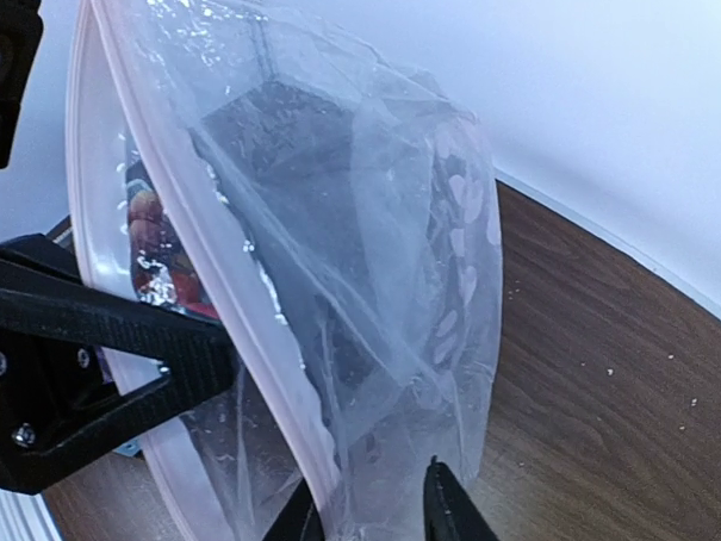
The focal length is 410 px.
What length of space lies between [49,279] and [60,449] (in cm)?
4.4

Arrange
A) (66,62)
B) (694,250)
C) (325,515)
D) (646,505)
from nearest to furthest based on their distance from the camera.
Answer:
(325,515) → (646,505) → (694,250) → (66,62)

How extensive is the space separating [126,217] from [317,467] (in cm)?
7.4

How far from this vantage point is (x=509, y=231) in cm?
46.8

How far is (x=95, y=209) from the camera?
0.083 meters

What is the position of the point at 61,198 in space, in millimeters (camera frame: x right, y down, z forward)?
(-545, -129, 589)

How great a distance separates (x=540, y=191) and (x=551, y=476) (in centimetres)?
36.7

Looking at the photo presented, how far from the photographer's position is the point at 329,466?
0.079 m

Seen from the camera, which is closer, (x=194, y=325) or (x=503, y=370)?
(x=194, y=325)

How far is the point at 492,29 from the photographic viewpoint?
409mm

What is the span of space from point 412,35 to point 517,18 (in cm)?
16.5

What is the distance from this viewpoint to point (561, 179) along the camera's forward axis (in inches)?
18.65

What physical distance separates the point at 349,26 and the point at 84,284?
2.034 feet

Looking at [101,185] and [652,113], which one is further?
[652,113]

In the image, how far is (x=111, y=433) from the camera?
0.084m

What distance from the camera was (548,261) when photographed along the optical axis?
1.432 feet

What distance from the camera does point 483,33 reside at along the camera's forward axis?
1.383 feet

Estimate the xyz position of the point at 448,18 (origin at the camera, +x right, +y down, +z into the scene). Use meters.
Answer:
(0.111, -0.323, 0.440)

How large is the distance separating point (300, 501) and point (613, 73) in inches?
18.27

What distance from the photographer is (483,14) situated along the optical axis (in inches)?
15.91

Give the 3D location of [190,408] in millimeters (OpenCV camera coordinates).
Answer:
(-42, 34, 89)

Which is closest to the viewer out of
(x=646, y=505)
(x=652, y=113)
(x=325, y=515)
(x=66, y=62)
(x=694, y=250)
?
(x=325, y=515)

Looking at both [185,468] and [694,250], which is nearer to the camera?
[185,468]
